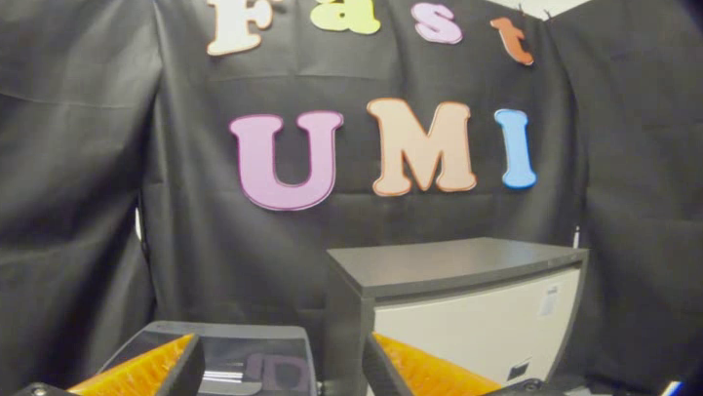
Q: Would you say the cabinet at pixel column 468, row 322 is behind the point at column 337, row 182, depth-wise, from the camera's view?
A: nope
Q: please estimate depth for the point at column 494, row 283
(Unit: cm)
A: approx. 35.1cm
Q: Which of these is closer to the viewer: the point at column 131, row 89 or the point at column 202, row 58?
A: the point at column 131, row 89
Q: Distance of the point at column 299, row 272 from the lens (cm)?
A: approx. 83.2cm
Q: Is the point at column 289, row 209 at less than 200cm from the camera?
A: yep
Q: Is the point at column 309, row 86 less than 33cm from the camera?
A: nope
